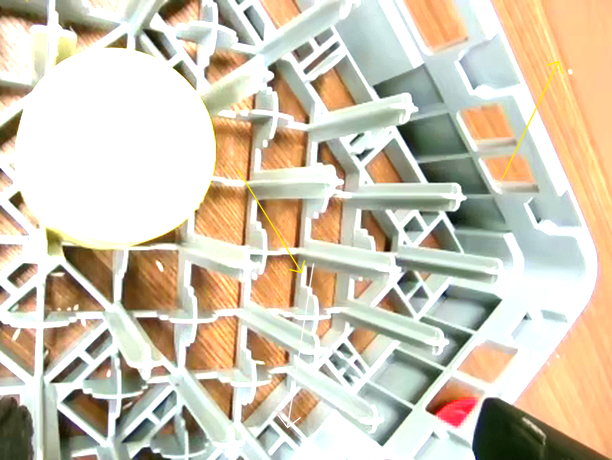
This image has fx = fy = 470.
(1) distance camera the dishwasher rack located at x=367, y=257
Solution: 0.225 m
